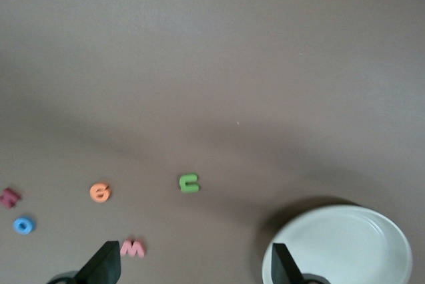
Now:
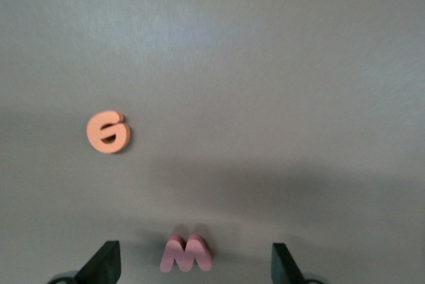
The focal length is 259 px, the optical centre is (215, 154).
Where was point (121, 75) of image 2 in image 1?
[108, 167]
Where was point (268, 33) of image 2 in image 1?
[177, 159]
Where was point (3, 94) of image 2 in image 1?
[50, 167]
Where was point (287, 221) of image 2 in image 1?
[181, 239]
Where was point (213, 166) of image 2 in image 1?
[148, 211]
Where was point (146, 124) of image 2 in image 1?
[118, 190]
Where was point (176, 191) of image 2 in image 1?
[130, 220]
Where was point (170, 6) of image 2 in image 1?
[132, 142]
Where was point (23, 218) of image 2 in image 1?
[55, 222]
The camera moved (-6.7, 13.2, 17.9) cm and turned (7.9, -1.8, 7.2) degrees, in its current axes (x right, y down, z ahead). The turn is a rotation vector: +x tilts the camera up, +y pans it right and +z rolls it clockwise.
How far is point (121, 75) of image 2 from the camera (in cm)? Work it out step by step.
Match in image 1: (108, 167)
Lens distortion: small
Without the rotation = (108, 167) rotated by (-7.9, 1.8, -7.2) degrees = (120, 216)
Parallax in y = 216 - 75 = 141 px
Pixels from centre = 216 - 154 = 62 px
Depth = (focal length × move down - pixels from centre × move ahead) / parallax = (259 × 13.2 - 62 × 17.9) / 141 = (3418.8 - 1109.8) / 141 = 2309 / 141 = 16.4 cm
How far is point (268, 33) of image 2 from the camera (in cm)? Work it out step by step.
Match in image 1: (177, 159)
Lens distortion: small
Without the rotation = (177, 159) rotated by (-7.9, 1.8, -7.2) degrees = (188, 199)
Parallax in y = 199 - 33 = 166 px
Pixels from centre = 199 - 154 = 45 px
Depth = (focal length × move down - pixels from centre × move ahead) / parallax = (259 × 13.2 - 45 × 17.9) / 166 = (3418.8 - 805.5) / 166 = 2613.3 / 166 = 15.7 cm
